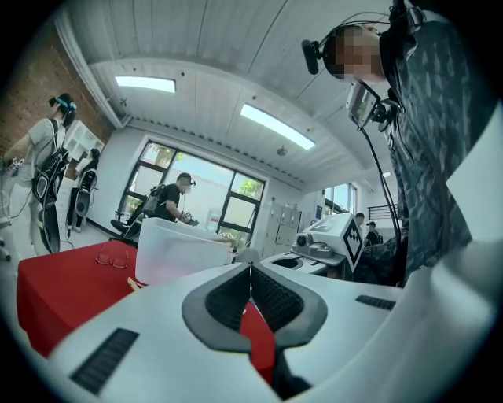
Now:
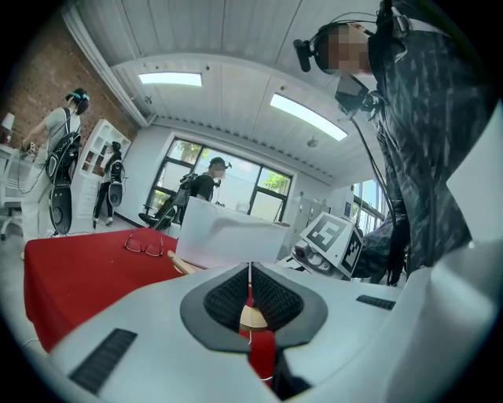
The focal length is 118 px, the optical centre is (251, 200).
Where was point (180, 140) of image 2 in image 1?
[154, 143]
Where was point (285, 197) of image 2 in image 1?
[258, 201]
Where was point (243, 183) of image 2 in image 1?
[217, 187]
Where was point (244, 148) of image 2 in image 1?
[218, 154]
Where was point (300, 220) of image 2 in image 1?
[272, 225]
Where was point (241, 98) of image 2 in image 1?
[215, 105]
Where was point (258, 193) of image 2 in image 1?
[231, 198]
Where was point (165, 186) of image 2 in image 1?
[137, 191]
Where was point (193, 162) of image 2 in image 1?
[167, 166]
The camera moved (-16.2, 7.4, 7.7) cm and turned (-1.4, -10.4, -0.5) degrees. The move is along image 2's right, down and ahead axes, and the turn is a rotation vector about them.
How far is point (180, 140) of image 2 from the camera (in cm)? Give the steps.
Same point in image 1: (154, 143)
Lens distortion: too large to triangulate
Depth by eye ~ 325.7 cm
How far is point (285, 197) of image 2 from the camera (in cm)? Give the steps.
Same point in image 1: (258, 201)
Lens distortion: small
With the camera's turn undone = (258, 201) rotated by (1.4, 10.4, 0.5) degrees = (280, 198)
Disparity in x = 280 - 285 = -5 px, too small to triangulate
Depth by eye ~ 369.7 cm
